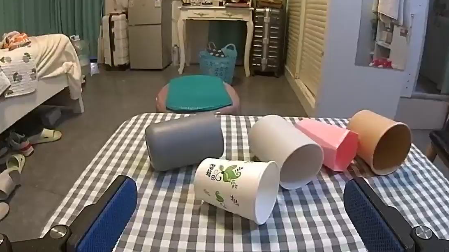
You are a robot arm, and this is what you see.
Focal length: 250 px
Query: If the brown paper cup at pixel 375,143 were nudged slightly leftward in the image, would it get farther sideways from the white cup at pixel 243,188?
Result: No.
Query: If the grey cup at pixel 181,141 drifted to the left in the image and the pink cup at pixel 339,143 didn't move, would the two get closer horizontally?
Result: No.
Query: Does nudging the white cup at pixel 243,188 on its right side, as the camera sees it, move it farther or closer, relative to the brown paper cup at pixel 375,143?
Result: Farther.
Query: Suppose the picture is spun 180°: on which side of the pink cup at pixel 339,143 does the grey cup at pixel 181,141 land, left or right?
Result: Right.
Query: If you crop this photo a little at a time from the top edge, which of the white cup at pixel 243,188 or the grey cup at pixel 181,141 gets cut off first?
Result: The grey cup.
